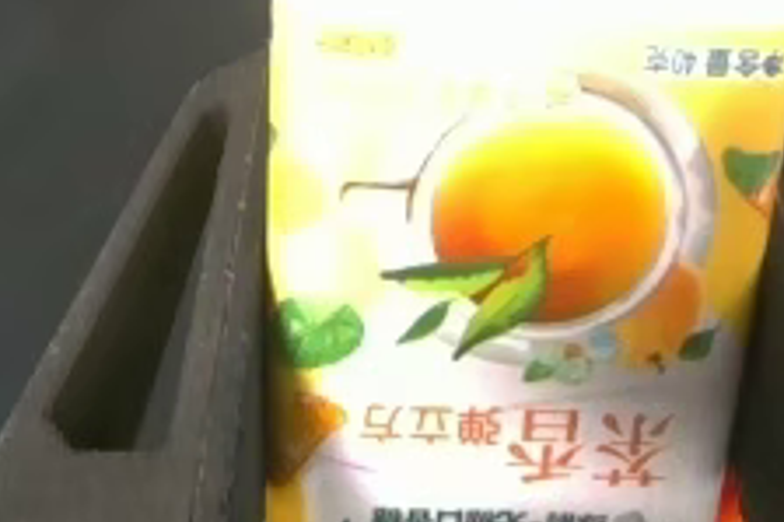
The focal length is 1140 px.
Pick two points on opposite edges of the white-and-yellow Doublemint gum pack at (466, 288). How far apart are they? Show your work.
Real size ≈ 4.0 cm
Opposite edges: (270, 272), (751, 312)
Size in pixels = √((751 - 270)² + (312 - 272)²) = 483 px
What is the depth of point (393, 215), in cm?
8.9
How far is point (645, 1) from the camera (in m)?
0.083
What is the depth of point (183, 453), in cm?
7.8
